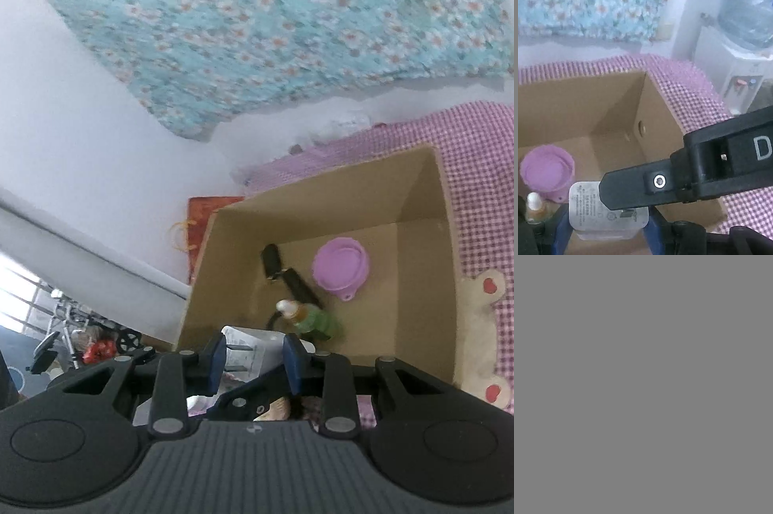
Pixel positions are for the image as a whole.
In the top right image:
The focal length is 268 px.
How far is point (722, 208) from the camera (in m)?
0.219
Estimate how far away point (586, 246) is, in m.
0.292
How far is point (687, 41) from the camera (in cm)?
102.7
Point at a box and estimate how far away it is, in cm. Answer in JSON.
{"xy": [544, 124], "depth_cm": 35.0}
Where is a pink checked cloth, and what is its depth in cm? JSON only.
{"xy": [693, 85], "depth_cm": 48.4}
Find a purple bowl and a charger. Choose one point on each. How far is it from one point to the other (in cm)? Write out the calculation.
Purple bowl: at (548, 170), depth ≈ 34.0 cm
Charger: at (604, 209), depth ≈ 12.4 cm
Offset across the image ≈ 7.8 cm
Depth offset = 34.0 - 12.4 = 21.6 cm
Total distance = sqrt(offset across the image^2 + depth offset^2) = sqrt(7.8^2 + 21.6^2) = 23.0 cm
